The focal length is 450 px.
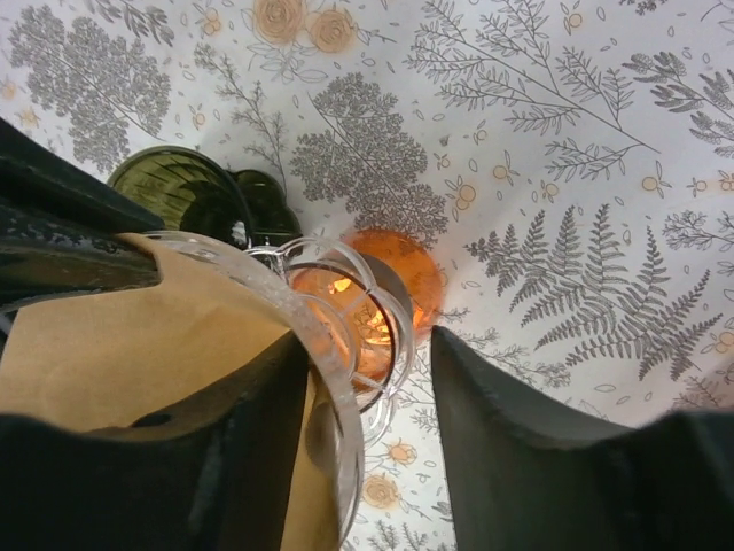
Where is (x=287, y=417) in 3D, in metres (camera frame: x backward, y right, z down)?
(-0.113, -0.021, 0.034)

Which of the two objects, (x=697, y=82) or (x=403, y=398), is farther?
(x=403, y=398)

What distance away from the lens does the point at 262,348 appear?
0.134 meters

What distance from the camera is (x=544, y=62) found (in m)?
0.273

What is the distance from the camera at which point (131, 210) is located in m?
0.114

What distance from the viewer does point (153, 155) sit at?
0.837ft

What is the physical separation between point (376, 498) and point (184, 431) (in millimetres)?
315

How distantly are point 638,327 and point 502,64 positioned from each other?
186mm

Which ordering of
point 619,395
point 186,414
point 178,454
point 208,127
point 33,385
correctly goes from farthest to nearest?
point 208,127, point 619,395, point 33,385, point 186,414, point 178,454

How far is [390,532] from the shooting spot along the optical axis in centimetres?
34.6

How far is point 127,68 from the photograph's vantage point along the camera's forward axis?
339 mm

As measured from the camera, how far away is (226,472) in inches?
2.69

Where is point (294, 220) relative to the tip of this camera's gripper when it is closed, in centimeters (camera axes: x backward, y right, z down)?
(-16.7, -5.3, -6.1)

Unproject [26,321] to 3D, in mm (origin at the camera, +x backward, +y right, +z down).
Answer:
(-110, -86, 10)

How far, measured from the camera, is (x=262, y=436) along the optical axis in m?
0.089

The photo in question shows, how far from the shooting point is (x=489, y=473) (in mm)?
75

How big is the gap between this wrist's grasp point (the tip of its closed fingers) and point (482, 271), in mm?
171

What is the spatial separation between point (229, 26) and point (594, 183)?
10.62 inches

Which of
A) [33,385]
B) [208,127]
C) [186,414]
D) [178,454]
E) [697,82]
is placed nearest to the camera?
[178,454]

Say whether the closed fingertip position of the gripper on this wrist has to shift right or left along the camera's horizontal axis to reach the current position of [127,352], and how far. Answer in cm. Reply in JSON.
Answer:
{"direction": "left", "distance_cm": 6.7}

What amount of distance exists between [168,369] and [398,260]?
0.200 meters

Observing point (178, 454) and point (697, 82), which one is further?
point (697, 82)

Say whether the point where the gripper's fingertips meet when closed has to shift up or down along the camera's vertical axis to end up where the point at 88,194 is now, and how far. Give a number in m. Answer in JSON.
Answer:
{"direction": "up", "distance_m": 0.039}

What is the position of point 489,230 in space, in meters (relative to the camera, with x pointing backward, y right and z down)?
(-0.295, 0.077, -0.033)

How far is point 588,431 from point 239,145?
0.317m

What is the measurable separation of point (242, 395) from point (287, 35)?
0.961 ft
